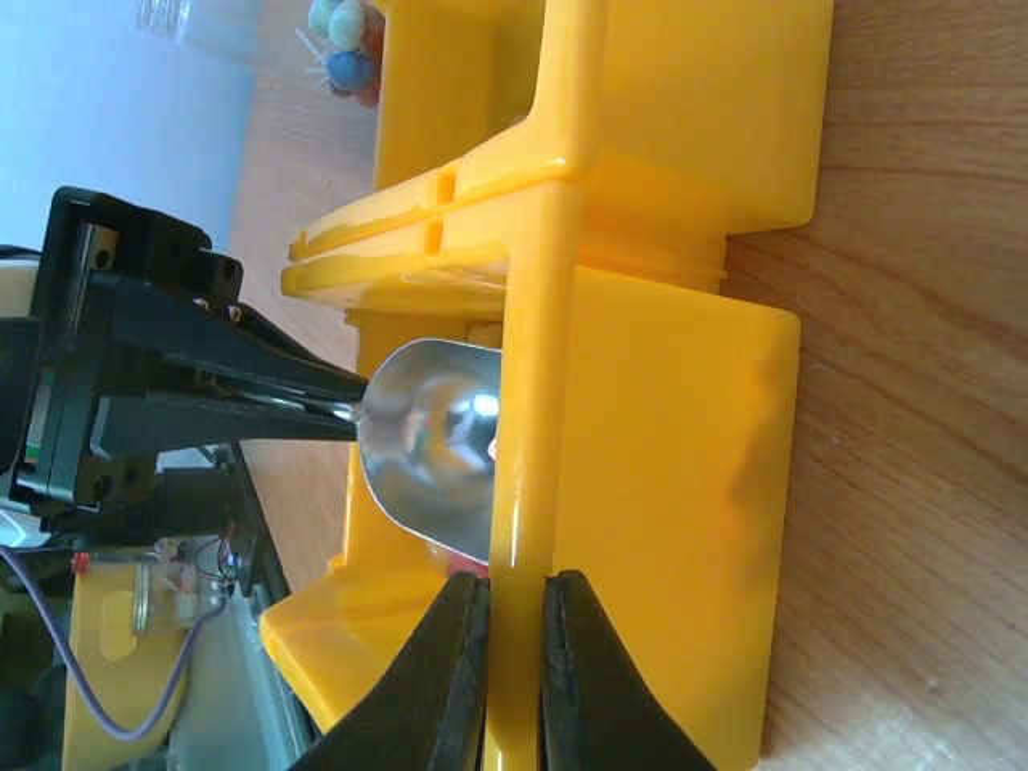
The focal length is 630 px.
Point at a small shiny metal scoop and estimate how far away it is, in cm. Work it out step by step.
Location: (426, 418)
Edges: (416, 534), (431, 340)
Apparent span = √((431 − 416)² + (534 − 340)²) = 195 px
Actual span ≈ 5.7 cm
Depth = focal length × actual span ÷ apparent span = 630 × 5.7 ÷ 195 = 18.4 cm
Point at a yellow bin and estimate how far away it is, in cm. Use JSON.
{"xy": [575, 148], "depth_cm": 8.6}
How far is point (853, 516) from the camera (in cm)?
12.7
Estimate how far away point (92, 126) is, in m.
0.66
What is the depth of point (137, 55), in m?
0.65
